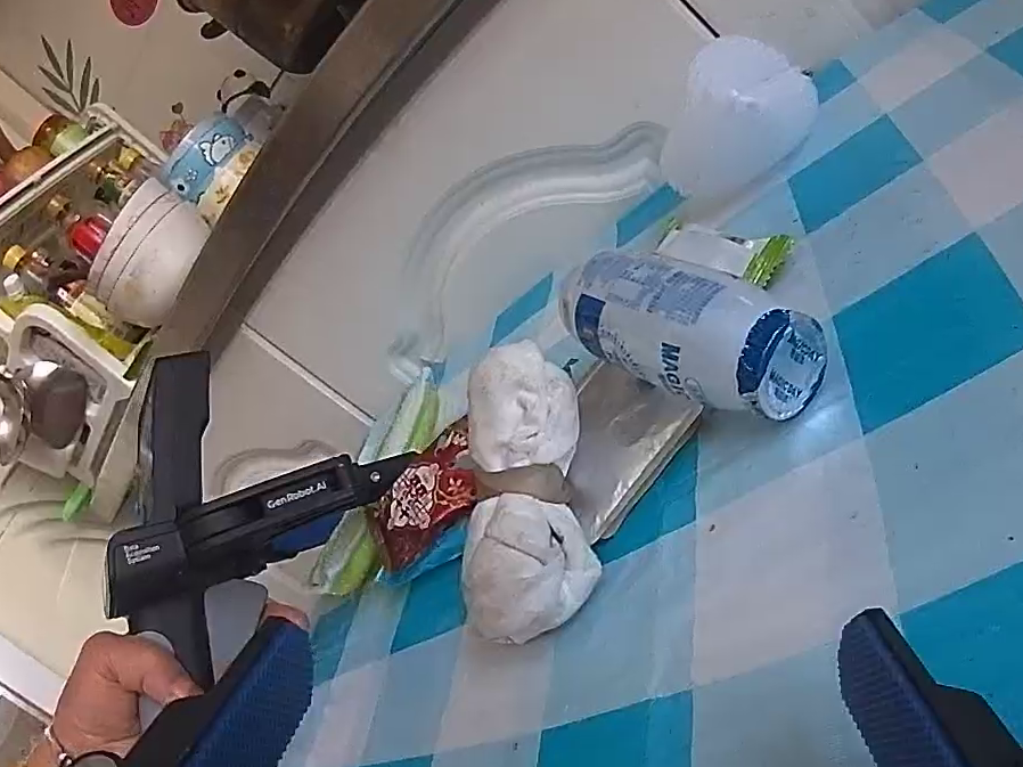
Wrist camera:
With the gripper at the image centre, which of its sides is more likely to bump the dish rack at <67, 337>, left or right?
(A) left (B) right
(A)

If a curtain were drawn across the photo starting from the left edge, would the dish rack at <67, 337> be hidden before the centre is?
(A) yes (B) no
(A)

